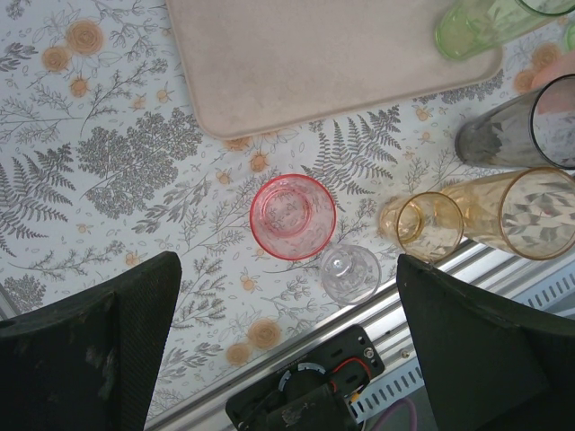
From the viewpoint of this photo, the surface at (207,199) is 42.0 cm away.
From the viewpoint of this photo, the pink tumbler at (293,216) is 42.8 cm away.
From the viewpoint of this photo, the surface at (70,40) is 39.5 cm away.
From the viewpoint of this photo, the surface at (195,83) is 40.7 cm away.
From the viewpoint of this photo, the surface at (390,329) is 45.2 cm away.
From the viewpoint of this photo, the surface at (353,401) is 44.9 cm away.
